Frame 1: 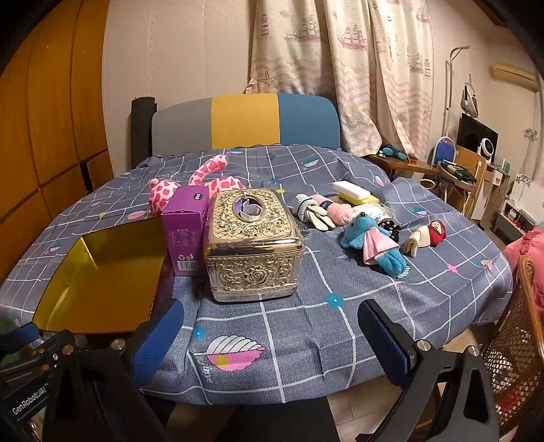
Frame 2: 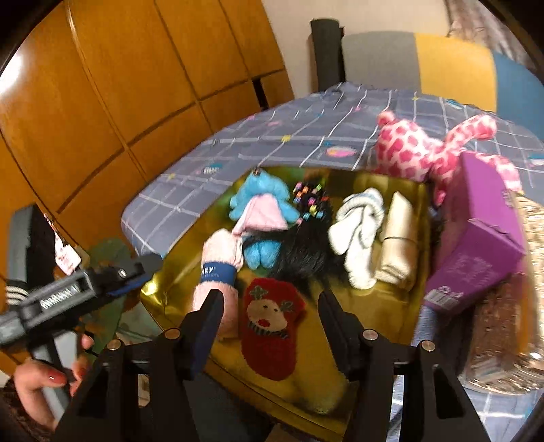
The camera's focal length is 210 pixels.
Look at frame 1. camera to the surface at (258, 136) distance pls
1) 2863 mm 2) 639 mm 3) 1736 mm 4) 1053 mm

4

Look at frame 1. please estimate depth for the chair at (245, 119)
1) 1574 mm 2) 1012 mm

2

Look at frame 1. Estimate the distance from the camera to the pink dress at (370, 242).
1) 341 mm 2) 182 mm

1

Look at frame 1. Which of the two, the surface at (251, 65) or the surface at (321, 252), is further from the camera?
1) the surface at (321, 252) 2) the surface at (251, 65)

2

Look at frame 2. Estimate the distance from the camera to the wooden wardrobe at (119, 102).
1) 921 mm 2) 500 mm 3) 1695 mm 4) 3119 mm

2

